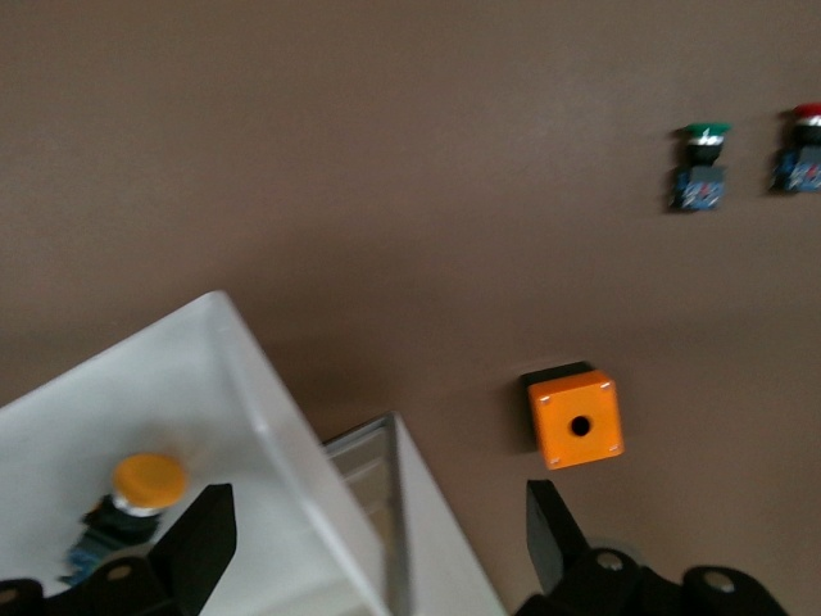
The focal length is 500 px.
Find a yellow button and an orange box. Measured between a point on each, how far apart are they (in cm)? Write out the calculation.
Yellow button: pixel (149, 480), depth ≈ 27.8 cm
Orange box: pixel (574, 404), depth ≈ 46.5 cm
Offset in the image plane ≈ 30.0 cm
Depth offset = 46.5 - 27.8 = 18.7 cm
Distance = √(offset in the image plane² + depth offset²) = √(30.0² + 18.7²) = 35.4 cm
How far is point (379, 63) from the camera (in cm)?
45.5
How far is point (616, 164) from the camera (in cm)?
48.1
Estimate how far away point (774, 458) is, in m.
0.554
